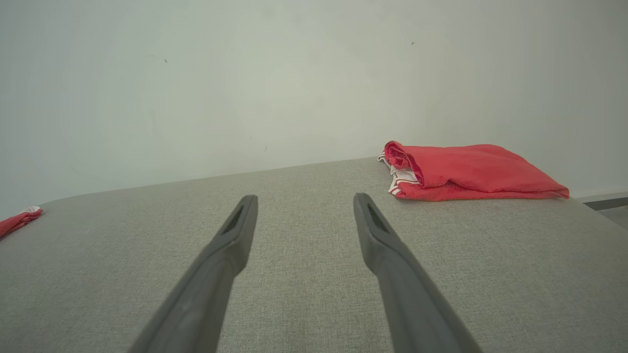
<question>What's the depth to pixel (374, 73)? Answer in a sentence.</question>
<answer>The range from the camera to pixel (374, 73) is 21.8 inches.</answer>
<question>what depth is pixel (116, 301) at
Answer in a sentence.</question>
<answer>Pixel (116, 301) lies at roughly 9.1 inches from the camera.</answer>
<question>Please compute the straight-line distance between pixel (301, 178) and pixel (200, 297). Answer in a sentence.</question>
<answer>The distance from pixel (301, 178) to pixel (200, 297) is 14.1 inches.</answer>
<question>So how far away from us is pixel (201, 38) in this picture? Answer in a sentence.</question>
<answer>The depth of pixel (201, 38) is 20.8 inches.</answer>
<question>Tell me: pixel (523, 62) or pixel (301, 178), which is nearer the camera? Answer in a sentence.</question>
<answer>Depth-wise, of pixel (523, 62) and pixel (301, 178), the nearer is pixel (301, 178).</answer>
<question>Estimate depth: pixel (200, 297). Answer in a sentence.</question>
<answer>The camera is separated from pixel (200, 297) by 2.5 inches.</answer>
<question>how far is pixel (374, 73) from pixel (398, 340) in real life
Answer in a sentence.</question>
<answer>The distance from pixel (398, 340) to pixel (374, 73) is 23.4 inches.</answer>
